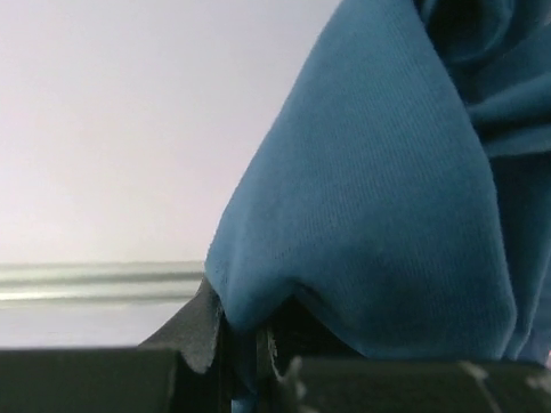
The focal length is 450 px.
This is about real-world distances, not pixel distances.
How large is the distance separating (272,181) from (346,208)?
0.73 inches

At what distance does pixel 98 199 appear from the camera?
31.6 cm

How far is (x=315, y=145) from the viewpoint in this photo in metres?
0.093

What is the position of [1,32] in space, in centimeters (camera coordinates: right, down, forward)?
(-12.5, -7.9, 19.6)

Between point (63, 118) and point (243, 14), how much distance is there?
12.1 cm

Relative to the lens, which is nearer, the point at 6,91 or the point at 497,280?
the point at 497,280

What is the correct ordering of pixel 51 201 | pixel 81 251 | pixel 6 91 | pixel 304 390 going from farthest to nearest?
1. pixel 81 251
2. pixel 51 201
3. pixel 6 91
4. pixel 304 390

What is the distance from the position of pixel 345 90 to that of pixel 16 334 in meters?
0.407

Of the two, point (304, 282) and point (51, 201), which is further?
point (51, 201)

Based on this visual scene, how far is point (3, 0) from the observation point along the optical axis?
18.3cm

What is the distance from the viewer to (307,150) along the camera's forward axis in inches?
3.67

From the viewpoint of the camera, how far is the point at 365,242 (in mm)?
84

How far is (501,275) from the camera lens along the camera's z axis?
8.1 centimetres

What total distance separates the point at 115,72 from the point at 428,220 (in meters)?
0.189

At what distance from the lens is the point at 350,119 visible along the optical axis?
3.56 inches

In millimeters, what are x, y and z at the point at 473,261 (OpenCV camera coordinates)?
(35, 10, 80)

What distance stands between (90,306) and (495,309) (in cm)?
39.4

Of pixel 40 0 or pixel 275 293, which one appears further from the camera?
pixel 40 0

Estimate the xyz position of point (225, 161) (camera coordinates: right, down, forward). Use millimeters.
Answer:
(-33, -29, 289)

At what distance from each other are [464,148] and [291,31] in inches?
5.82

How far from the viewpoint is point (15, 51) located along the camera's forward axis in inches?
8.10

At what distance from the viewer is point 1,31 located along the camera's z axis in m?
0.196

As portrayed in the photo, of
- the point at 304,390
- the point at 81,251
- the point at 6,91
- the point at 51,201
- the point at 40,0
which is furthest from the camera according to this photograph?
the point at 81,251
